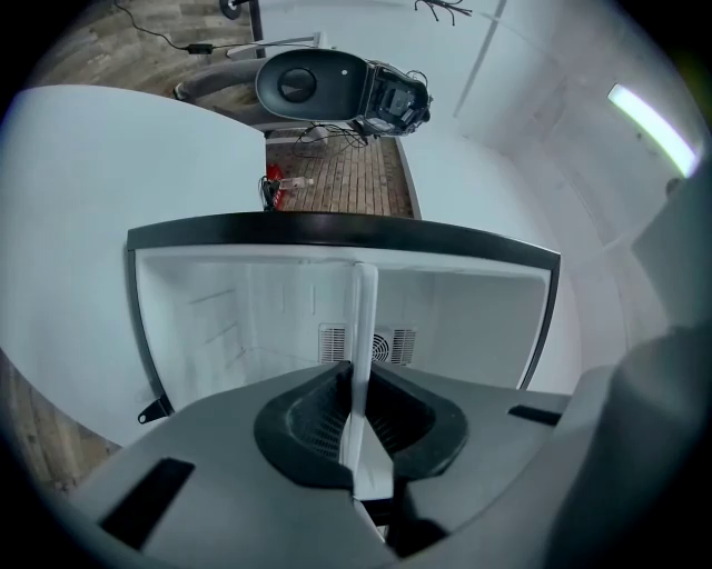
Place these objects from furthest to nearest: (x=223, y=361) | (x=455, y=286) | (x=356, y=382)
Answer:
(x=455, y=286) > (x=223, y=361) > (x=356, y=382)

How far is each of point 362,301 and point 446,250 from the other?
0.217 ft

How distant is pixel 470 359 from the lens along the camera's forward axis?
0.217 m

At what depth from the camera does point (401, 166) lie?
1382 millimetres

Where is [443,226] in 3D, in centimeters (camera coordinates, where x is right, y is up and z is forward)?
(5.7, 3.6, 9.9)

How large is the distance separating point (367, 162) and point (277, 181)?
1.295 m

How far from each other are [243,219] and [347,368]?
0.112m

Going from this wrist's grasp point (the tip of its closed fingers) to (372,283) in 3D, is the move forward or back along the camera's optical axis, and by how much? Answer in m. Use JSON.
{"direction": "back", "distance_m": 0.027}

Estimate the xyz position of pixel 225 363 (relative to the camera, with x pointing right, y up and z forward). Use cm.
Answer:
(-20.4, -12.9, 20.9)

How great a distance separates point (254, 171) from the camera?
35.6cm

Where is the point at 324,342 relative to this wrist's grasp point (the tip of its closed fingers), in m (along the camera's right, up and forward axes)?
(-0.071, -0.070, 0.216)

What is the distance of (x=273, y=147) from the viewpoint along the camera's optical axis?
4.543ft

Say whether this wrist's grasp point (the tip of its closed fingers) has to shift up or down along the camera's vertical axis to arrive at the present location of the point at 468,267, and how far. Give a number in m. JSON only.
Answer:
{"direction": "up", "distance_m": 0.064}

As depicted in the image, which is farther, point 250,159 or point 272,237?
point 250,159

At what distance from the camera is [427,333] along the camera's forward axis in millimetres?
332

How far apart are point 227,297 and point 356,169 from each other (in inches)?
59.01

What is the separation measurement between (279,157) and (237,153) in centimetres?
146.9

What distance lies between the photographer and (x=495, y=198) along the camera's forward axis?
111.1cm

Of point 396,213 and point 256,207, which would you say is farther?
point 396,213

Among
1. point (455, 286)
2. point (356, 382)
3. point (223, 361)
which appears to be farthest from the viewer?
point (455, 286)

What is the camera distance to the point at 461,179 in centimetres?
113.3

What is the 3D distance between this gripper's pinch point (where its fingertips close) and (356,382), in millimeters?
22

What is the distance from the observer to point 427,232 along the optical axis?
98 mm

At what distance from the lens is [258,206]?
40.9 centimetres

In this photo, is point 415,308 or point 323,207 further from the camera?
point 323,207

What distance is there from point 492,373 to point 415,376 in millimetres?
198

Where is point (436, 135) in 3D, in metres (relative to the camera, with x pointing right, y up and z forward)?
(0.880, 1.601, 1.369)
